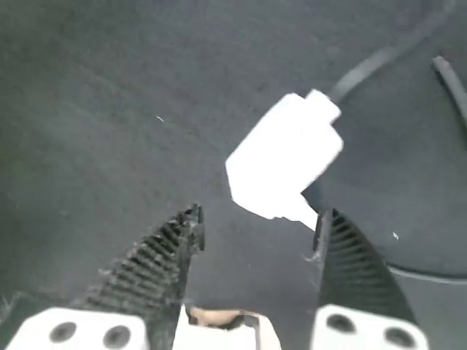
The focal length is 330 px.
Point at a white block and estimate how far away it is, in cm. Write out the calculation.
Location: (281, 157)
Endpoints: (244, 138), (328, 166)
Span in pixels = √((328 − 244)² + (166 − 138)²) = 89 px
True span ≈ 4.4 cm
Depth = focal length × true span / span in pixels = 330 × 4.4 / 89 = 16.3 cm
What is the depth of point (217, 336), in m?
0.224
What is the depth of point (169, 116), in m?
0.156
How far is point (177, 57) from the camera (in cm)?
14.1
